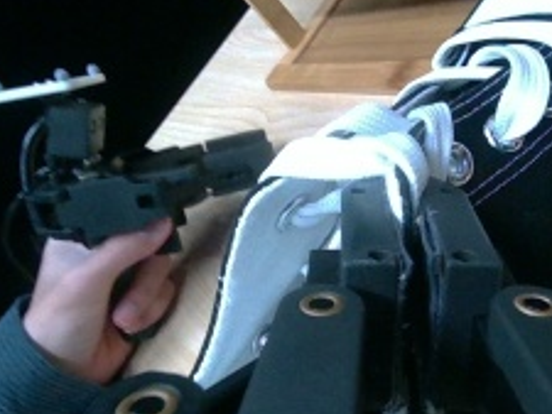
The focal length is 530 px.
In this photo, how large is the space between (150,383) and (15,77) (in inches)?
42.86

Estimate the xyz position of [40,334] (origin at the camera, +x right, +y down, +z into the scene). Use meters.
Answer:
(-0.133, 0.073, 0.323)

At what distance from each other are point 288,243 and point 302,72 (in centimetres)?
31.1

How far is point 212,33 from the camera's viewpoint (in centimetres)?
117.7

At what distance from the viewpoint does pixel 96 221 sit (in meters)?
0.300

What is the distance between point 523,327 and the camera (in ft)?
0.213

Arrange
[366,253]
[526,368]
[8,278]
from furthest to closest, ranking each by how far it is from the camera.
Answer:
[8,278] → [366,253] → [526,368]

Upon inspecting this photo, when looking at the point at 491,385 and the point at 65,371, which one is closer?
the point at 491,385

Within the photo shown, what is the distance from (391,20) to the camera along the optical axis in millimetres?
374

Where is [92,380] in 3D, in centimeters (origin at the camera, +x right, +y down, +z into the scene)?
(-10.9, 10.5, 33.9)

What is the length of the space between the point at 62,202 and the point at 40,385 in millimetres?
109

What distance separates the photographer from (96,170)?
0.314 metres

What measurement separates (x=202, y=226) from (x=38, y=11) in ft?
2.651

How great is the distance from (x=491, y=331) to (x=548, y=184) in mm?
76

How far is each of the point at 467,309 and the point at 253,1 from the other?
40.3cm

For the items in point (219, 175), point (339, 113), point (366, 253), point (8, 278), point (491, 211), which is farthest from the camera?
point (8, 278)

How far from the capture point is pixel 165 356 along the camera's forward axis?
34.2 cm

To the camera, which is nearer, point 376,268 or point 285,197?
point 376,268

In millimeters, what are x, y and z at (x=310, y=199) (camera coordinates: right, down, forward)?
(8, -2, 119)

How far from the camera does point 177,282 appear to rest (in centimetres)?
38.0

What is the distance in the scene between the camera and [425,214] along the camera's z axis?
0.093m

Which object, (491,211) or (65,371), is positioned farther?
(65,371)

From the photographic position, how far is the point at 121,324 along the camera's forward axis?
344mm
